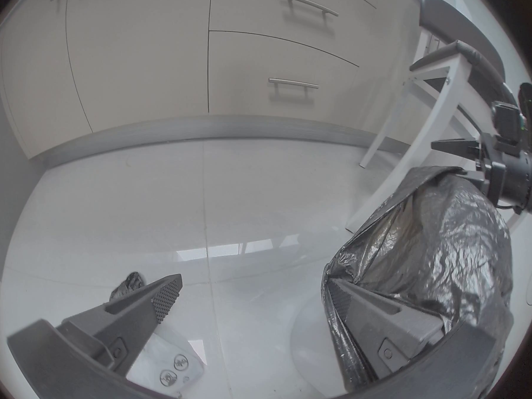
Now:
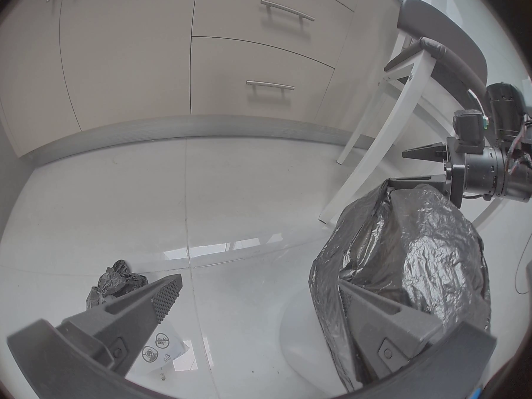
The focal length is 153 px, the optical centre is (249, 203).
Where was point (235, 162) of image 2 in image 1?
[256, 165]
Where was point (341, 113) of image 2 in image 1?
[364, 114]
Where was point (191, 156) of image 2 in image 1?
[209, 158]
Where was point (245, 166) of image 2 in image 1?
[266, 170]
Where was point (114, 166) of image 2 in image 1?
[128, 167]
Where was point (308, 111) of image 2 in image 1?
[331, 111]
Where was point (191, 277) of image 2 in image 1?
[211, 291]
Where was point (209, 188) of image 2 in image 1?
[229, 193]
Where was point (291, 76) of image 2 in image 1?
[314, 74]
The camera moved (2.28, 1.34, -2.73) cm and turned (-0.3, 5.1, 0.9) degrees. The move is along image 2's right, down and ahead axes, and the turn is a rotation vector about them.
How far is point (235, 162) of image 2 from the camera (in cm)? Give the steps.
Same point in image 1: (256, 165)
Lens distortion: small
Corrected for the turn = (256, 165) rotated by (0.3, -5.1, -0.9) degrees = (242, 164)
Disparity in x = 242 - 235 = 7 px, too small to triangulate
Depth ≈ 47.4 cm
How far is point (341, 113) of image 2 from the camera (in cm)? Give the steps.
Same point in image 1: (364, 114)
Lens distortion: too large to triangulate
Depth ≈ 52.8 cm
